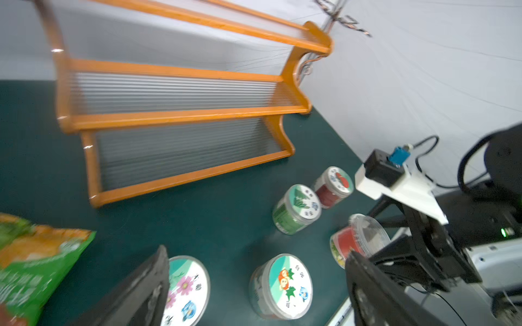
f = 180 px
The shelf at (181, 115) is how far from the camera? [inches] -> ~12.6 inches
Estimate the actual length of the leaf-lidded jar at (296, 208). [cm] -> ~11.9 centimeters
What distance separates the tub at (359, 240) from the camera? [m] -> ~0.262 meters
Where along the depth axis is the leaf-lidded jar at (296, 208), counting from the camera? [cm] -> ~38.4 centimeters
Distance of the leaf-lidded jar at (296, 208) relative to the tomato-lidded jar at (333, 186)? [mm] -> ~145 millimeters
